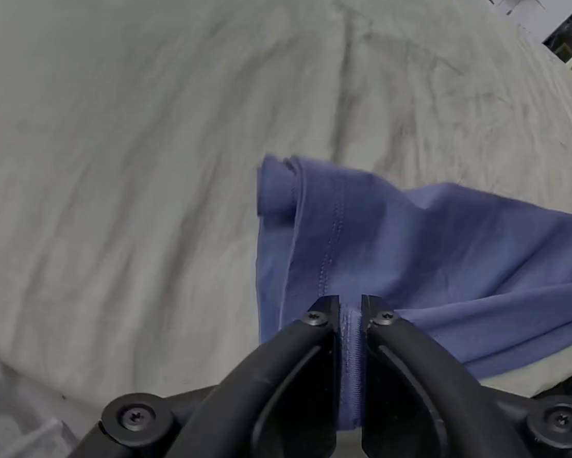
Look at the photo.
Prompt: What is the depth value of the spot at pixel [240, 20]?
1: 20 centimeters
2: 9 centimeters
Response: 1

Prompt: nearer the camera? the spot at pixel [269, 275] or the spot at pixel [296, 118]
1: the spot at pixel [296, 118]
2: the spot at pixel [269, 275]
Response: 2

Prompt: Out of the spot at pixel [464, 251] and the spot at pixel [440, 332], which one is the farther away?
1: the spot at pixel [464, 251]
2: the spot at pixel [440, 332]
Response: 1

